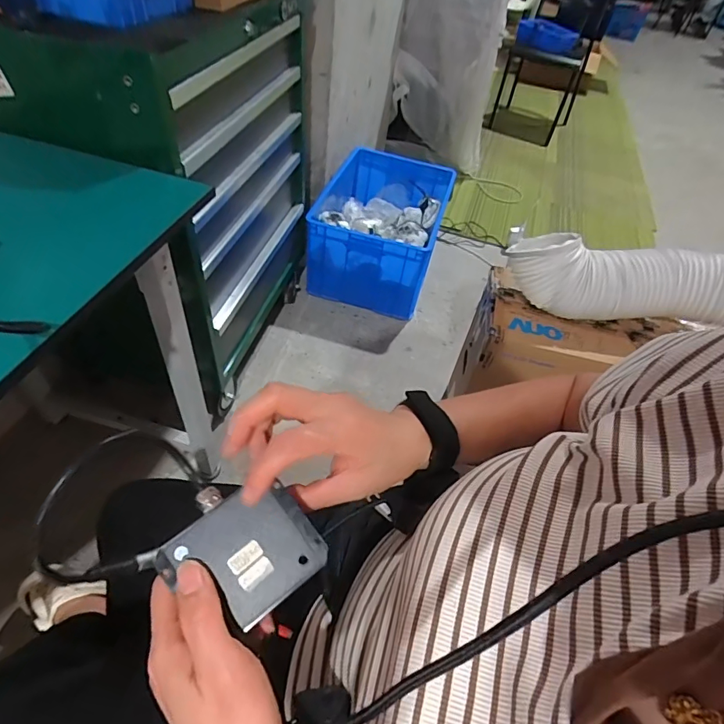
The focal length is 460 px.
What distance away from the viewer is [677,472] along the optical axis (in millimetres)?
213

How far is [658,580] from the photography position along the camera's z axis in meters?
0.176

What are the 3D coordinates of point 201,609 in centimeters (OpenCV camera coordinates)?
(-8.5, 13.1, 24.3)

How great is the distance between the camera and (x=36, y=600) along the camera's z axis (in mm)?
823

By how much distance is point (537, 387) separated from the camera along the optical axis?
1.408 ft

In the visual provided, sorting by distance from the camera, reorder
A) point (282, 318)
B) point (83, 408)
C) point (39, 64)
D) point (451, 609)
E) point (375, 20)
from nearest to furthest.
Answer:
point (451, 609)
point (39, 64)
point (83, 408)
point (282, 318)
point (375, 20)

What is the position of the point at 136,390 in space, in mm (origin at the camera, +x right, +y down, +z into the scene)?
(-638, 80, 1296)

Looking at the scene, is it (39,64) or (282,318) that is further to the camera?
(282,318)

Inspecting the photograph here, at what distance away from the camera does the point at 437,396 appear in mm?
1501

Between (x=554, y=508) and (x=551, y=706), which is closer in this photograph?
(x=551, y=706)

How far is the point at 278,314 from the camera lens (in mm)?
1594

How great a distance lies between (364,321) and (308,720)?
54.54 inches

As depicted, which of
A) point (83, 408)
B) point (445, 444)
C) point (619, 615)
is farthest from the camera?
point (83, 408)

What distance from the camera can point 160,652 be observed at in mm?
246

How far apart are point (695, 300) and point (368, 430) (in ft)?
3.041

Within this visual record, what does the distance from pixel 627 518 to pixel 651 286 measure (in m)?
0.883

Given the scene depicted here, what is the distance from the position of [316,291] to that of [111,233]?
1.095 metres

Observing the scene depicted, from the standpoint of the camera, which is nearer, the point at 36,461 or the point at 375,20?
the point at 36,461

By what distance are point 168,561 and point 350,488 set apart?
118 millimetres

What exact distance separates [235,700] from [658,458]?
0.241 metres

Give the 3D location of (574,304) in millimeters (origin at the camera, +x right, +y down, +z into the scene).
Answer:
(442, -120, 953)

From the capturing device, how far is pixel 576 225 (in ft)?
8.121

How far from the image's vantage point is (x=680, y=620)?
16.6 cm
